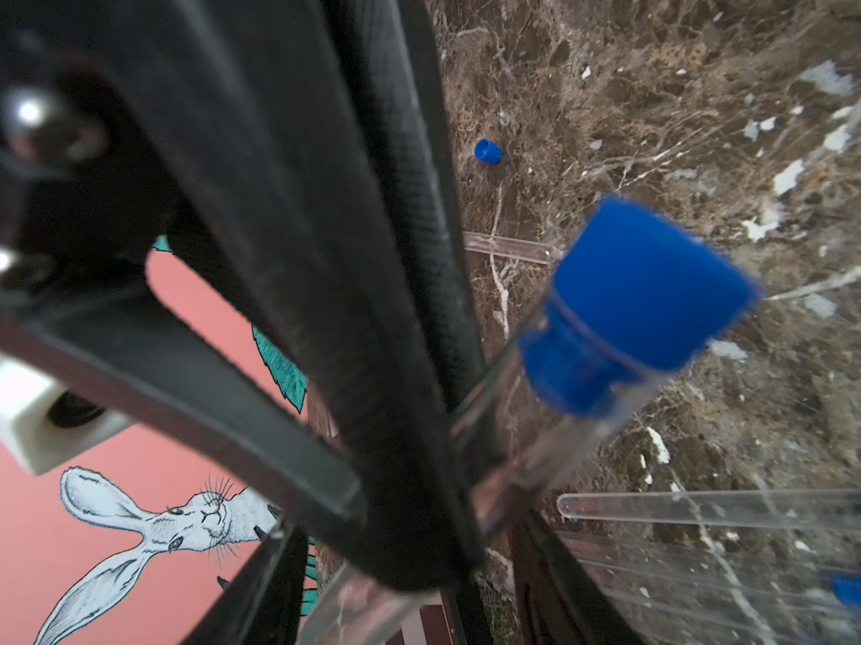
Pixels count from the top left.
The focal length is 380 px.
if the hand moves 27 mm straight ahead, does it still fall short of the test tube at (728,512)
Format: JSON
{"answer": true}

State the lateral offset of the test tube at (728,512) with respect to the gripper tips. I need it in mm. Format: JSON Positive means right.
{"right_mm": 164}

